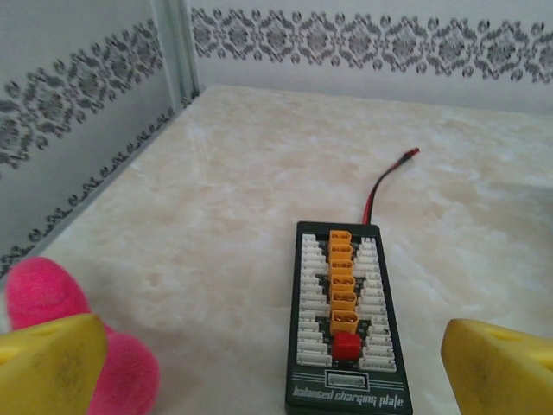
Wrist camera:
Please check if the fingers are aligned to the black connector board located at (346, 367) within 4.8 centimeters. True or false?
false
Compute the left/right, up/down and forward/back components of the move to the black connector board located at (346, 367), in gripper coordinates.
right: 4.0 centimeters, then down: 9.8 centimeters, then forward: 6.7 centimeters
